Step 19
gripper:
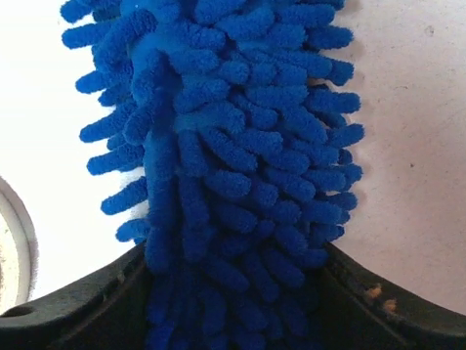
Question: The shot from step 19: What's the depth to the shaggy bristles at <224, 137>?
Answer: 118 millimetres.

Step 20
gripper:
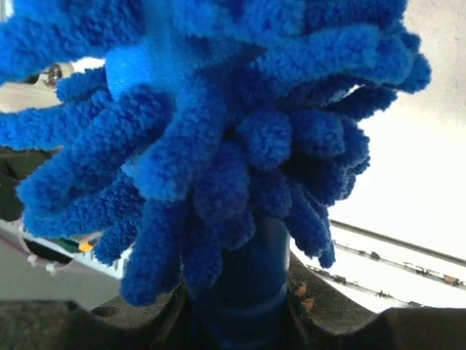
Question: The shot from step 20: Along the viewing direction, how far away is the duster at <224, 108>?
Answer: 73 millimetres or so.

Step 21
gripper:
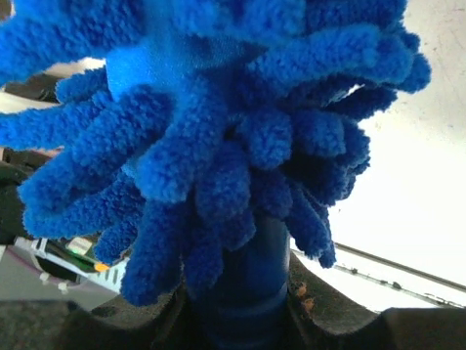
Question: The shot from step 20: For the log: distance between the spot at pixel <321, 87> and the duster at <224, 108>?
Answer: Estimated: 23 millimetres.

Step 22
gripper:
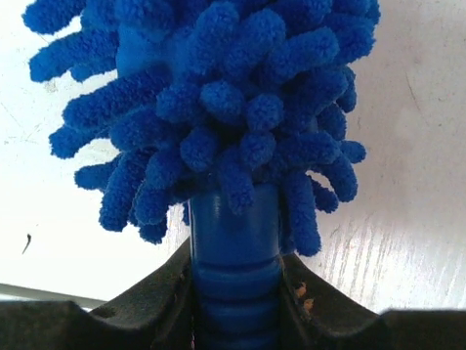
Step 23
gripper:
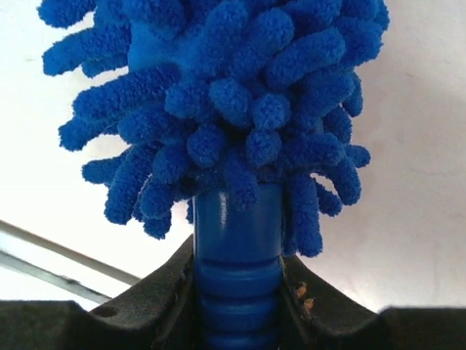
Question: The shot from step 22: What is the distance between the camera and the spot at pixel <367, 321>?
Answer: Roughly 70 millimetres.

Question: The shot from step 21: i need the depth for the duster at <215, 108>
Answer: Depth: 71 millimetres.

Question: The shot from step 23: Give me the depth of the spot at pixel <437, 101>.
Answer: It's about 193 millimetres away.

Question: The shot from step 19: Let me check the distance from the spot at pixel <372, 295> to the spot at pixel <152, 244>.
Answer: I get 62 millimetres.

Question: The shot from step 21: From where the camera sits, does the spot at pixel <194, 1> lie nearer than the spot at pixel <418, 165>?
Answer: Yes

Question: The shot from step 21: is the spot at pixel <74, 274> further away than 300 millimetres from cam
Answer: Yes

